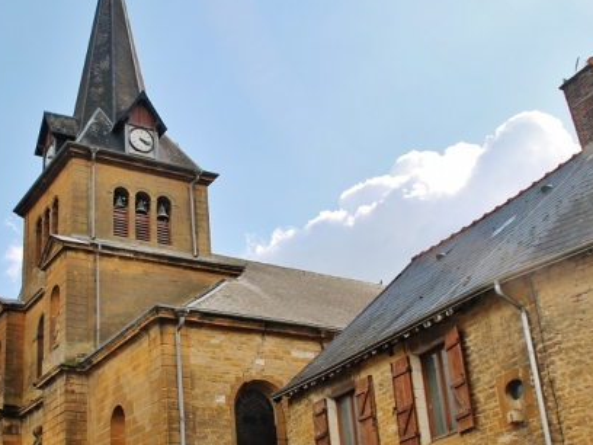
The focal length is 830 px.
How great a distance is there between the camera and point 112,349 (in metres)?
19.3

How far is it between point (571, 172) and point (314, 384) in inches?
220

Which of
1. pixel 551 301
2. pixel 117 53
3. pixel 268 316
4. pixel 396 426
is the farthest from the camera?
pixel 117 53

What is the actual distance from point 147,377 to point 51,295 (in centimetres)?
587

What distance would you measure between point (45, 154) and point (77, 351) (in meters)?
8.80

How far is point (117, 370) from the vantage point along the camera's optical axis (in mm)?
19221

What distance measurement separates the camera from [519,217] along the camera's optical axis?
46.6ft

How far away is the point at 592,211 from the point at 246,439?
9879mm

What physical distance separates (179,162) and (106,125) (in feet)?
8.36

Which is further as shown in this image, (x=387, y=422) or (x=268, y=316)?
(x=268, y=316)

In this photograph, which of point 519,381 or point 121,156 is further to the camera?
point 121,156

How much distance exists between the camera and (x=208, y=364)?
18.3m

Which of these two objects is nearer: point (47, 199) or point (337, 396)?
point (337, 396)

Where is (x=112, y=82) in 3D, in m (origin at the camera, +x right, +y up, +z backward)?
(-6.14, 4.69, -27.56)

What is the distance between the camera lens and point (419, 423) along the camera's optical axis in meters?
12.5

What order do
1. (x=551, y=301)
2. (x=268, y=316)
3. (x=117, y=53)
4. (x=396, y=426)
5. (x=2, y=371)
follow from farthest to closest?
1. (x=117, y=53)
2. (x=2, y=371)
3. (x=268, y=316)
4. (x=396, y=426)
5. (x=551, y=301)

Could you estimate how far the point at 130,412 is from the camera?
18.3 m

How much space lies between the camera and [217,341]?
18.7 m

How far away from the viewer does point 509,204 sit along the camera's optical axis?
51.7 feet

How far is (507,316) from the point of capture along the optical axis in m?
11.3

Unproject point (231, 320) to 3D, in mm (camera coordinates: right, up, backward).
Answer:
(-1489, -2254, -18985)

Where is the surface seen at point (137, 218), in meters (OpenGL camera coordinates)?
(-4.71, 0.11, -24.33)

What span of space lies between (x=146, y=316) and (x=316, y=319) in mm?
4853
